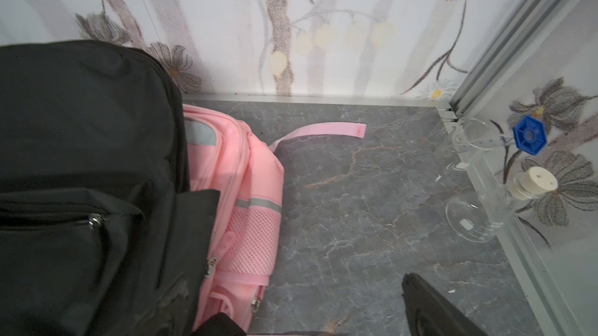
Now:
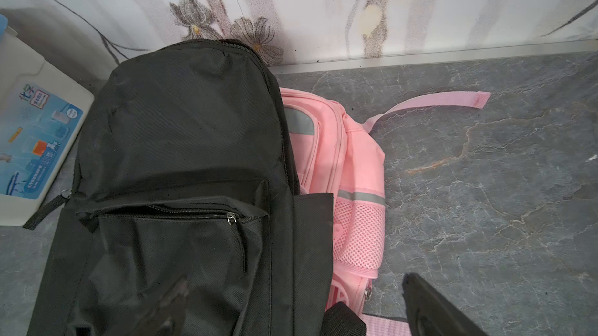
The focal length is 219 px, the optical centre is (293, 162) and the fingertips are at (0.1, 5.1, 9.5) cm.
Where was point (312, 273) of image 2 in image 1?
[182, 272]
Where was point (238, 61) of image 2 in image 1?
[138, 67]
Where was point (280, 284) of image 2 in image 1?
[141, 290]
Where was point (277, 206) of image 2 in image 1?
[156, 206]
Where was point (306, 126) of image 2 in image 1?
[209, 137]
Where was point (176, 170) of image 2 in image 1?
[33, 172]
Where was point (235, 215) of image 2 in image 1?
[100, 216]
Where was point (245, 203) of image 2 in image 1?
[113, 196]
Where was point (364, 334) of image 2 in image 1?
out of view
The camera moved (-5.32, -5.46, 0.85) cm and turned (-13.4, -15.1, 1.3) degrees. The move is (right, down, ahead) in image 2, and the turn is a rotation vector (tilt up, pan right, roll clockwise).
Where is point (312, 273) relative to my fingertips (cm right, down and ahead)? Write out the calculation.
Match in image 1: (182, 272)
Lens distortion: small
Without the rotation = (182, 272) rotated by (13.4, 15.1, -1.3) degrees = (255, 209)
Shift in y = 209 − 273 = -64 px
Pixels from centre = 209 − 162 = 47 px
Depth = (focal length × move down − pixels from centre × move ahead) ÷ shift = (219 × (-5.46) − 47 × 0.85) ÷ (-64) = (-1195.74 − 39.95) ÷ (-64) = -1235.69 ÷ (-64) = 19.3 cm
Right of the camera ≈ 1.7 cm
Down from the camera ≈ 9.2 cm
Offset = (right, down, depth) − fingertips = (1.7, 9.2, 19.3) − (0.1, 5.1, 9.5) = (1.6, 4.1, 9.8) cm
Between the fingers? no
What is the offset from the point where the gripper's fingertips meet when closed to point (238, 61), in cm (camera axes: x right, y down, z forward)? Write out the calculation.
Match in image 1: (138, 67)
Lens distortion: small
Without the rotation = (138, 67) rotated by (13.4, 15.1, -1.3) degrees = (197, 21)
Shift in x = 197 − 238 = -41 px
Pixels from centre = 197 − 293 = -96 px
Depth = (focal length × move right − pixels from centre × move ahead) ÷ shift = (219 × (-5.32) − (-96) × 0.85) ÷ (-41) = (-1165.08 − (-81.6)) ÷ (-41) = -1083.48 ÷ (-41) = 26.4 cm
Right of the camera ≈ -6.6 cm
Down from the camera ≈ -11.4 cm
Offset = (right, down, depth) − fingertips = (-6.6, -11.4, 26.4) − (0.1, 5.1, 9.5) = (-6.7, -16.5, 16.9) cm
Between the fingers? no
